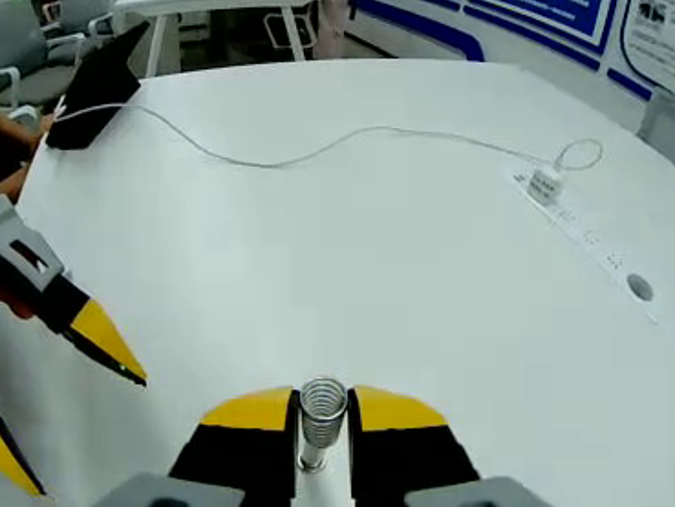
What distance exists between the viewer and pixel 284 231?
1.108 ft

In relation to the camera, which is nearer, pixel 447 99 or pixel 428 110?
pixel 428 110

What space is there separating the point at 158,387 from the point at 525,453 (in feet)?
0.790

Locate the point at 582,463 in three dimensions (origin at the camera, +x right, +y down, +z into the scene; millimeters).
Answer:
(169, 152, 199)

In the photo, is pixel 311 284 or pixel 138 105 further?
pixel 138 105

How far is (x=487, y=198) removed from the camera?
1.360 feet

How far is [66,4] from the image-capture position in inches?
70.88

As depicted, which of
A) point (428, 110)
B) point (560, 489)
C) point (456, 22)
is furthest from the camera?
point (456, 22)

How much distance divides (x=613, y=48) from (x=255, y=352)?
230.1 cm

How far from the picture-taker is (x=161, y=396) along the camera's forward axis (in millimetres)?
214

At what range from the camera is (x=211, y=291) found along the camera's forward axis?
0.919 ft

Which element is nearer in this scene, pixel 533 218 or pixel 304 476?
pixel 304 476

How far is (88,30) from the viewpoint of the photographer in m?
1.717

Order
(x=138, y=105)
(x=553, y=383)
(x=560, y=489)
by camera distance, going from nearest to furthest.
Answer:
(x=560, y=489)
(x=553, y=383)
(x=138, y=105)

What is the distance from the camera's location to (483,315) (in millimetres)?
293

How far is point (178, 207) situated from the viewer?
344 millimetres

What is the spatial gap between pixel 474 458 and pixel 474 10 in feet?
9.571

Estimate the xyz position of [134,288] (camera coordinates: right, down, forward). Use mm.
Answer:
(-156, 31, 270)

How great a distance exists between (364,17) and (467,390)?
4.141 meters

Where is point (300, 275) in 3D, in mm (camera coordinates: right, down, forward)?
(-29, 18, 304)

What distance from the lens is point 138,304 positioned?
0.854ft

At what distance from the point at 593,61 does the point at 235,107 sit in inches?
84.15

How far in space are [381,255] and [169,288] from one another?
0.581ft
